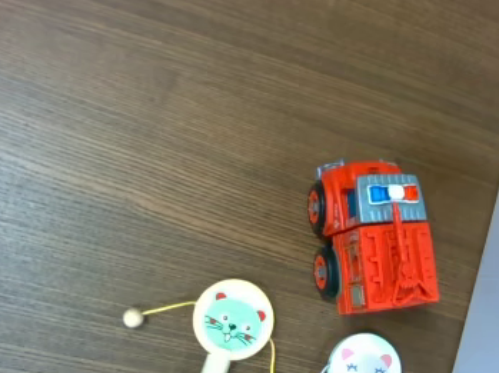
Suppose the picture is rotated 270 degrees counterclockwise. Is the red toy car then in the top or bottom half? bottom
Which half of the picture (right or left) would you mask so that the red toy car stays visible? left
